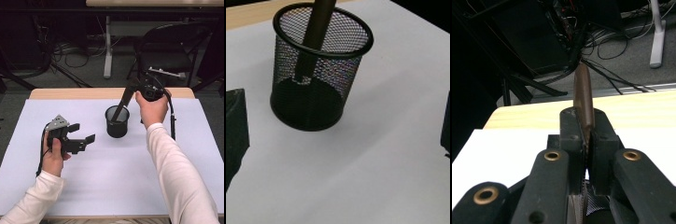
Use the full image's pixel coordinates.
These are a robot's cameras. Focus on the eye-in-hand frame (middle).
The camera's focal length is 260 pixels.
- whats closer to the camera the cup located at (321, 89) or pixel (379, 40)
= cup located at (321, 89)
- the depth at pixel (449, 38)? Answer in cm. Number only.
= 50.5
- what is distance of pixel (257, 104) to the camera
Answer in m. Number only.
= 0.277
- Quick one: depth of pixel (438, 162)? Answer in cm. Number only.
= 28.1
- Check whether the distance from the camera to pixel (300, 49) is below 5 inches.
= No.
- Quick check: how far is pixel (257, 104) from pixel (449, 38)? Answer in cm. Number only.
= 40.5
